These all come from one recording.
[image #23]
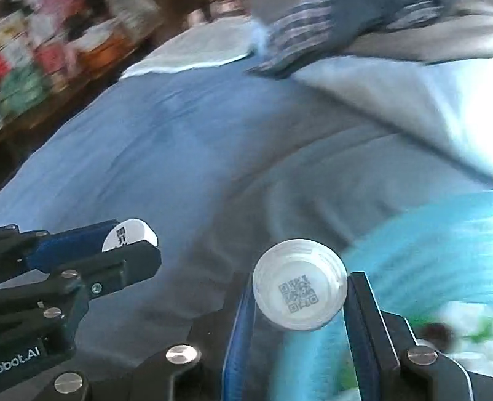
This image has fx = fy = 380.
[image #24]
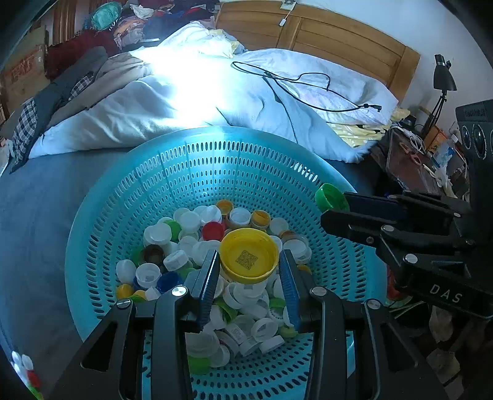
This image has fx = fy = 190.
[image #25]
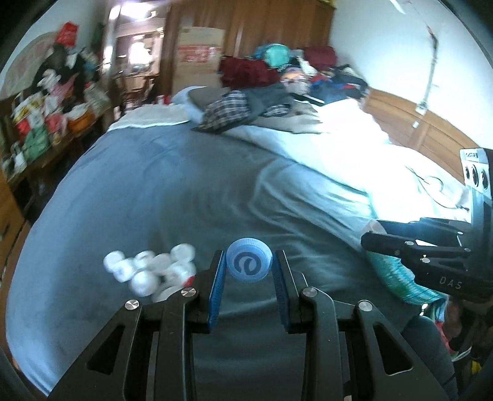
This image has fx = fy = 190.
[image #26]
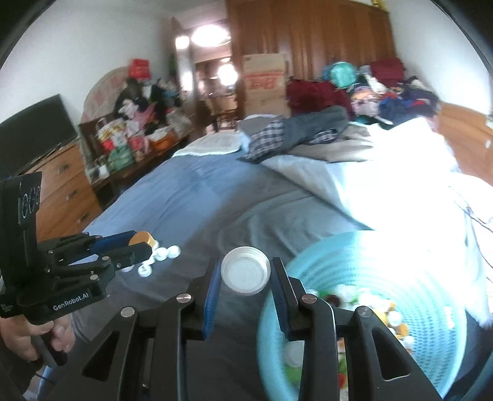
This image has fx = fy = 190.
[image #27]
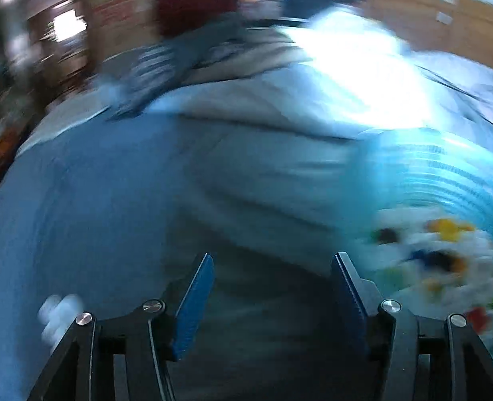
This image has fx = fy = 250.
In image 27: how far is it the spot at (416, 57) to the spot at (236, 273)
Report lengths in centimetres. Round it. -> 101
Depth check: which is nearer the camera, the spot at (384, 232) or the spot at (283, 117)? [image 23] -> spot at (384, 232)
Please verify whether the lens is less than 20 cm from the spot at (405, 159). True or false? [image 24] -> False.
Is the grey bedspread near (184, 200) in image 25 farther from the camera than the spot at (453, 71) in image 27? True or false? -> False.
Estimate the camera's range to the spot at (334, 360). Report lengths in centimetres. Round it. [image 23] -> 25
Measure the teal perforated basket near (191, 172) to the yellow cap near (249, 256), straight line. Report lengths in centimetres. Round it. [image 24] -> 20
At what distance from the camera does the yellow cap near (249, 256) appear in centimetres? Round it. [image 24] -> 13
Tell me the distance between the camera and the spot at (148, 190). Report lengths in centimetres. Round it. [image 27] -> 39
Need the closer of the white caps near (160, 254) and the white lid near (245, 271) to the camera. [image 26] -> white lid
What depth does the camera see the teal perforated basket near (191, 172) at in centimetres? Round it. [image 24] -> 29
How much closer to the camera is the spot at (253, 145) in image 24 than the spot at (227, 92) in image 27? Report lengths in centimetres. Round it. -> 32
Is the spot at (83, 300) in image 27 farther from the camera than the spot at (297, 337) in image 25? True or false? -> True.
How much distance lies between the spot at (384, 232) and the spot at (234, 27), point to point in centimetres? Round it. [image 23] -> 113
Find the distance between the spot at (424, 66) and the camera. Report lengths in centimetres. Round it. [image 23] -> 66
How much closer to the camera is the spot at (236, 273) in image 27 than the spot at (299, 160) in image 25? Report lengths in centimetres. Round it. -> 40
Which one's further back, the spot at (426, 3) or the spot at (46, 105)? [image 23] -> spot at (46, 105)
